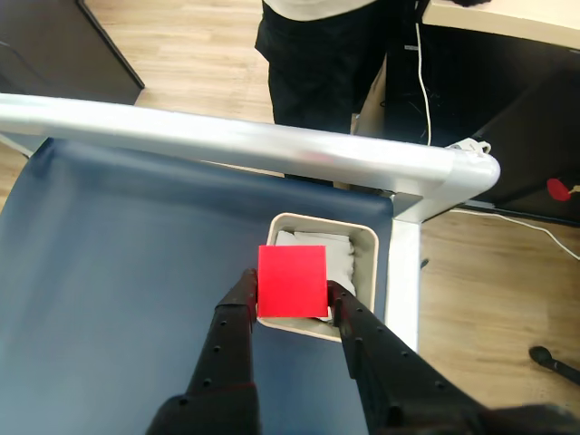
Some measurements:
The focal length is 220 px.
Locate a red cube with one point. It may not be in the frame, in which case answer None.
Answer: (292, 282)
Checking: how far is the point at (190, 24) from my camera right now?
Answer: ~149.6 centimeters
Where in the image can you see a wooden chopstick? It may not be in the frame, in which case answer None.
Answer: None
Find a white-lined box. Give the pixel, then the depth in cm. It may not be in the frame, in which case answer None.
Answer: (362, 245), 17.7 centimeters
